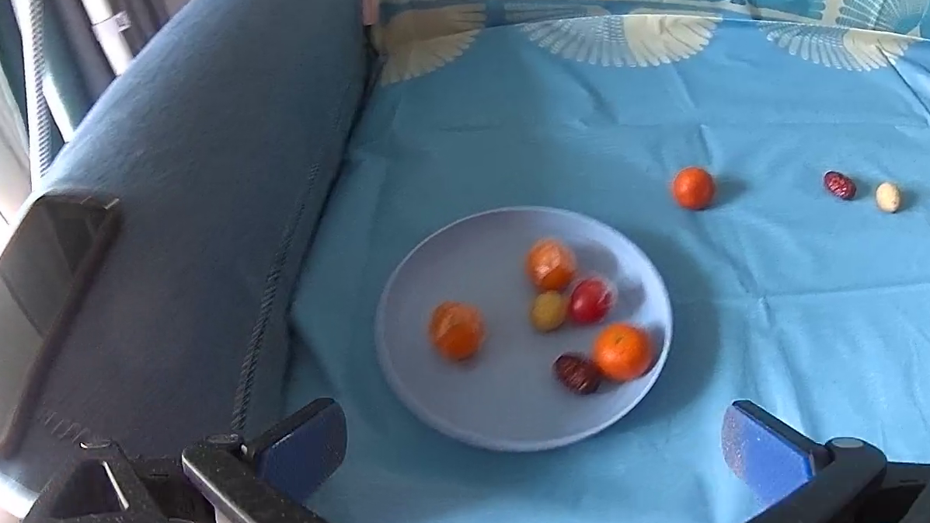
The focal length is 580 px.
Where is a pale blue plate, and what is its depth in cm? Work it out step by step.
Pixel: (431, 390)
Opposite edges: (374, 329), (672, 329)
Size in pixels = 672 - 374 = 298 px
Physical size ≈ 20.1 cm
Distance from the camera = focal length · physical size / size in pixels = 580 · 20.1 / 298 = 39.1 cm
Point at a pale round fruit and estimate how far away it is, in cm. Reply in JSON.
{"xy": [889, 196], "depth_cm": 46.8}
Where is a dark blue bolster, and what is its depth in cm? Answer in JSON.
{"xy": [190, 213], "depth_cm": 31.8}
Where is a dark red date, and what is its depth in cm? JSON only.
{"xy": [840, 186], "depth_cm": 48.5}
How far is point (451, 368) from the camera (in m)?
0.379
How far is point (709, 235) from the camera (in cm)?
46.9
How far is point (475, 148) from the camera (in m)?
0.544
